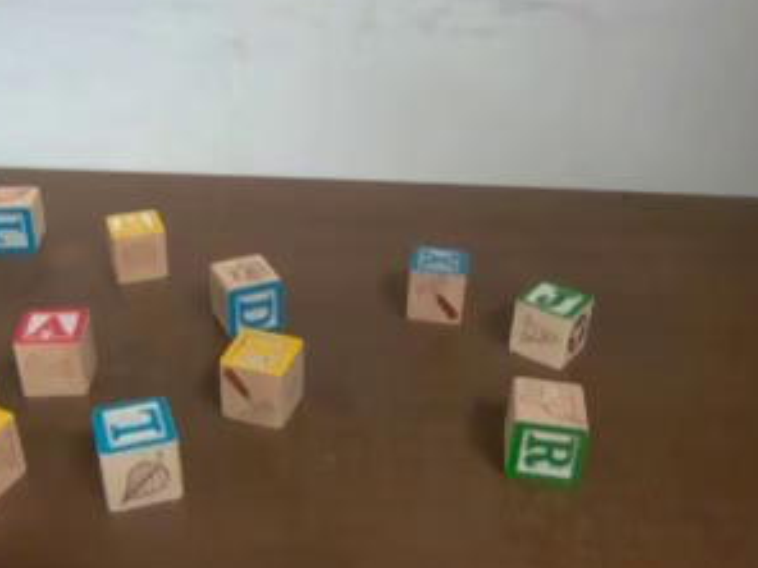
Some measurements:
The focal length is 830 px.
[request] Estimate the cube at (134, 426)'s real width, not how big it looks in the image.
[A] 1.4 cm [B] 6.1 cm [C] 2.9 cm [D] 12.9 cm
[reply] C
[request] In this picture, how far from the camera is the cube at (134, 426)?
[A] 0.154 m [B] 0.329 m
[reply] B
